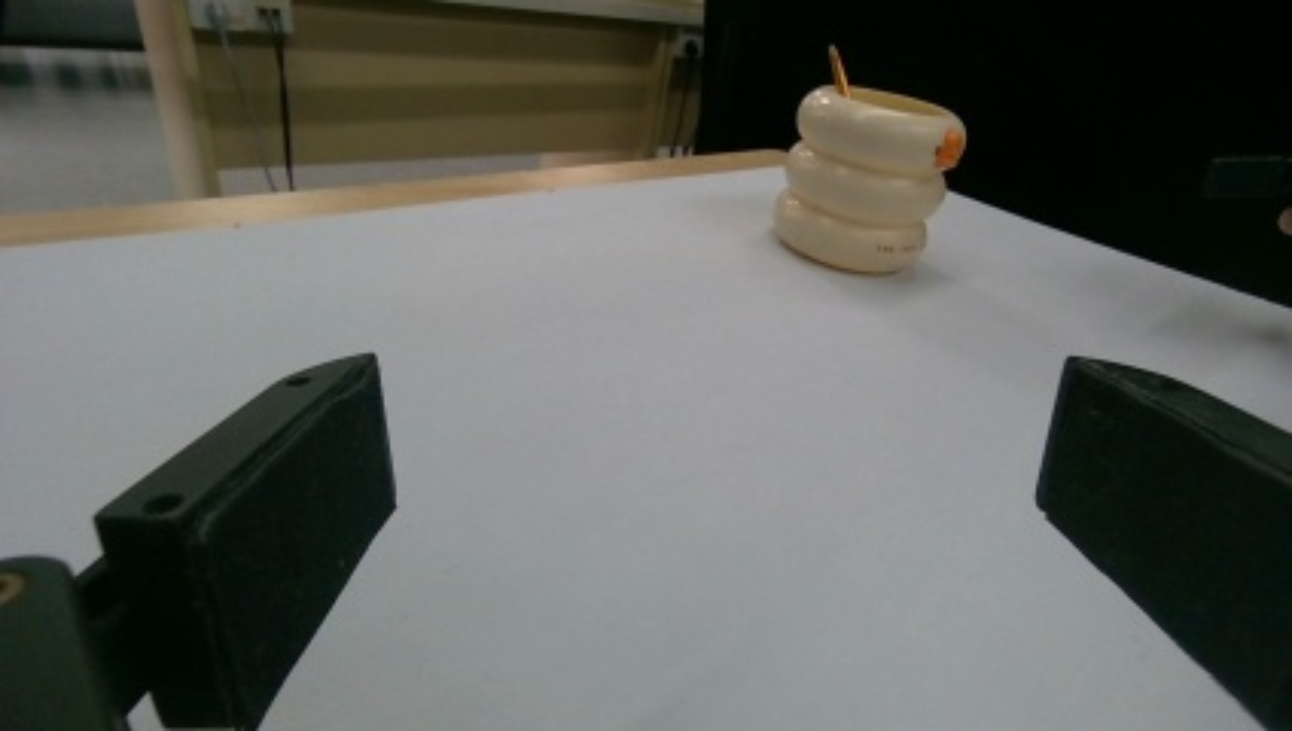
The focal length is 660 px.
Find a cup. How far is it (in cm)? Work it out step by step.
Pixel: (882, 144)
Edges: (788, 161), (942, 200)
Apparent span = √((942 - 788)² + (200 - 161)²) = 159 px
True span ≈ 9.7 cm
Depth = focal length · true span / apparent span = 660 · 9.7 / 159 = 40.3 cm
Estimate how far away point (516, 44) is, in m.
1.607
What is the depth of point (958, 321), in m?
0.387
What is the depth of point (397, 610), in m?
0.172
